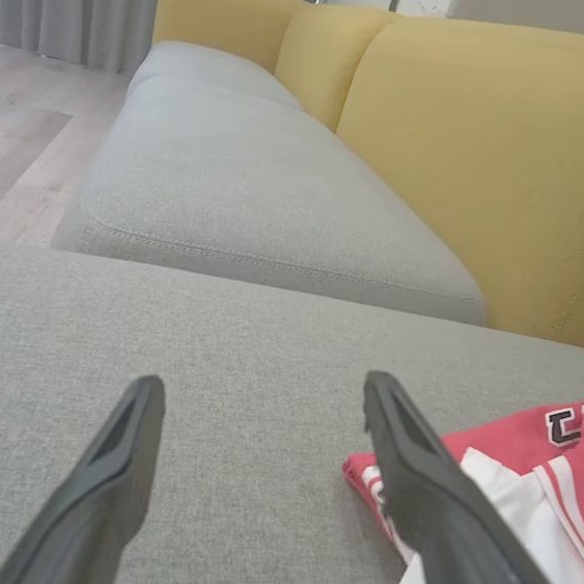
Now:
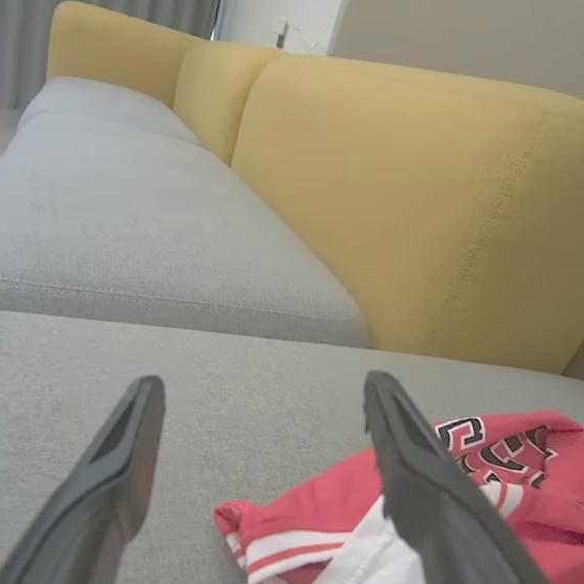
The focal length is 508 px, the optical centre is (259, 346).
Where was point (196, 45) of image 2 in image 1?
[302, 8]
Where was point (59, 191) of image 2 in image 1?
[180, 150]
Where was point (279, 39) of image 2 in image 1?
[392, 2]
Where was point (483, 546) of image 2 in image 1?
on the gripper
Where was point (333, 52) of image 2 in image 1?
[453, 14]
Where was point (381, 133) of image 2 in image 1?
[517, 100]
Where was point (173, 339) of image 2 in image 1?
[307, 302]
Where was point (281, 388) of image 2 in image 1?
[422, 360]
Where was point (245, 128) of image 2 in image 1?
[354, 95]
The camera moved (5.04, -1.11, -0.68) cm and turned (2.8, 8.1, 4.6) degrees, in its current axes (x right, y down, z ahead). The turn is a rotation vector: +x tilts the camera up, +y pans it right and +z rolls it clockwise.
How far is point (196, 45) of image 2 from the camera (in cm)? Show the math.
Same point in image 1: (302, 8)
Lens distortion: too large to triangulate
Depth ≈ 242.4 cm
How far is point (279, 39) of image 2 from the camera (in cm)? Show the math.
Same point in image 1: (392, 2)
Lens distortion: too large to triangulate
Depth ≈ 217.3 cm
